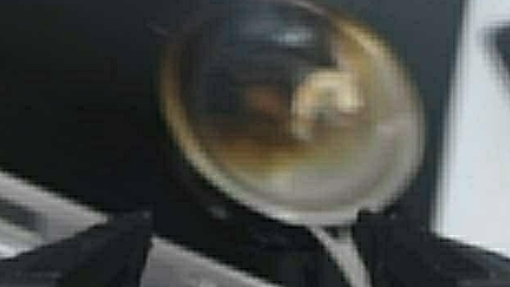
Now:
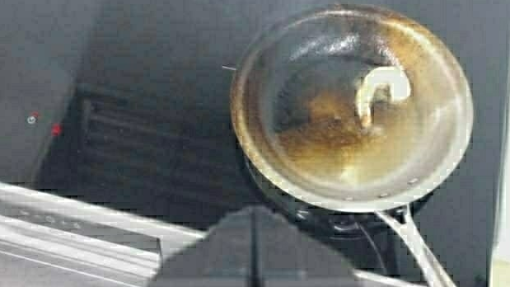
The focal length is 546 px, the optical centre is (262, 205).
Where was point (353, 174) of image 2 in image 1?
[286, 180]
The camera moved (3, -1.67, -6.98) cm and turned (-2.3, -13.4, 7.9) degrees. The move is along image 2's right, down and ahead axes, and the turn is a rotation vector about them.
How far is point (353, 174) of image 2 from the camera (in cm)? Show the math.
In image 1: (286, 180)
Lens distortion: small
Corrected for the turn = (286, 180) rotated by (2.3, 13.4, -7.9) degrees = (412, 144)
Parallax in x = 412 - 353 = 59 px
Pixels from centre = 412 - 262 = 150 px
Depth = (focal length × move right - pixels from centre × move ahead) / parallax = (546 × 3 - 150 × (-6.98)) / 59 = (1638 - (-1047)) / 59 = 2685 / 59 = 45.5 cm
